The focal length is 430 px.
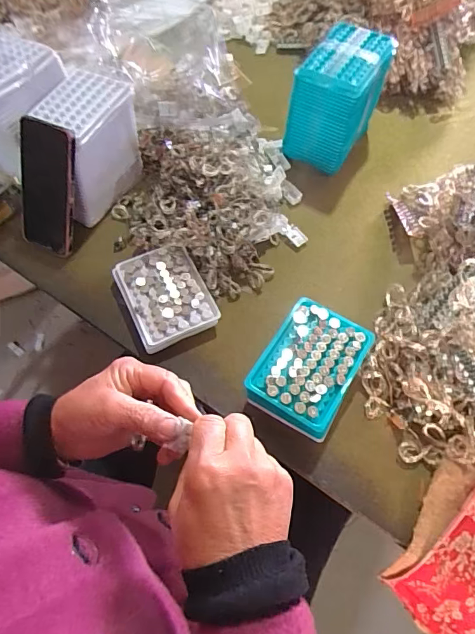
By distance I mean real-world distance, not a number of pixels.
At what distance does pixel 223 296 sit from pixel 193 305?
47 millimetres

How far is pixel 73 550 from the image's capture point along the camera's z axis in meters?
0.31

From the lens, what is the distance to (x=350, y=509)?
0.45m

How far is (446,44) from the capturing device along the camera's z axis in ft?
2.34

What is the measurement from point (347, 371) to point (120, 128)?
1.414 feet

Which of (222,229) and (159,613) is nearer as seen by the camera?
(159,613)

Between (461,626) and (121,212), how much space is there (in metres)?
0.62

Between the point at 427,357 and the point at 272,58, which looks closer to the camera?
the point at 427,357

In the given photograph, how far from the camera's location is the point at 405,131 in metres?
0.71

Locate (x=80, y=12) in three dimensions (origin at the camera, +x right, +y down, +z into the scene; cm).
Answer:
(-32.0, -61.9, 87.0)

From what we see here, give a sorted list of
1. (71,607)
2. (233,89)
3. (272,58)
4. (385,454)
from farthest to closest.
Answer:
1. (272,58)
2. (233,89)
3. (385,454)
4. (71,607)

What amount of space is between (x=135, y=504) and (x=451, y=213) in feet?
1.73

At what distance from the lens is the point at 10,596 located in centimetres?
23.8

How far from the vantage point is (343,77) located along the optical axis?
21.91 inches

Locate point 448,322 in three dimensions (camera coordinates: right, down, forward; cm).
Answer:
(23.5, 0.6, 48.8)

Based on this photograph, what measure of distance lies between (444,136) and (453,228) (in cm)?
23.4

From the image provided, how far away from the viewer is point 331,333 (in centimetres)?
48.6

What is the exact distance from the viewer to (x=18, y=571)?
0.25m

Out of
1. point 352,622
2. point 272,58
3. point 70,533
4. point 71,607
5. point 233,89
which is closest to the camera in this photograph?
point 71,607

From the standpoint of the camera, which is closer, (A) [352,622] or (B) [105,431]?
(B) [105,431]

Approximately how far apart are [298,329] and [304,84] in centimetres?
33.4

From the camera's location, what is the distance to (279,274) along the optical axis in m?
0.58

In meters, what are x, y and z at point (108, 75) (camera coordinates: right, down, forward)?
(-0.172, -0.322, 0.574)
